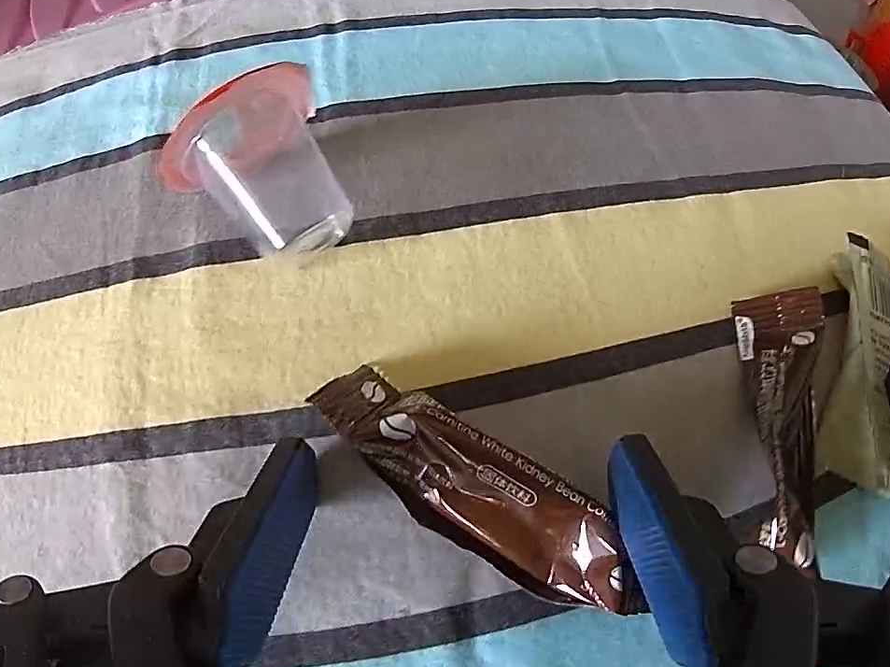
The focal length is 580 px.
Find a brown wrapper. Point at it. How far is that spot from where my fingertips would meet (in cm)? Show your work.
Where the fingertips would meet: at (464, 446), depth ~ 13.1 cm
Brown wrapper: at (458, 480), depth ~ 11.1 cm
Ahead = object depth - fingertip depth = 11.1 - 13.1 = -2.0 cm
Right of the fingertips ~ -0.1 cm
Down from the fingertips ~ 0.2 cm
Straight-line distance = sqrt(ahead**2 + right**2 + down**2) = sqrt((-2.0)**2 + (-0.1)**2 + 0.2**2) = 2.0 cm
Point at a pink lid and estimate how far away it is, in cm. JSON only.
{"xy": [286, 79], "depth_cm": 13.6}
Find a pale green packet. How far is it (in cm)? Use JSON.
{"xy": [856, 433], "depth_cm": 12.6}
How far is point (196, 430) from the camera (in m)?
0.124
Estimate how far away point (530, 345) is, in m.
0.144
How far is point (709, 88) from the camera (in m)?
0.208
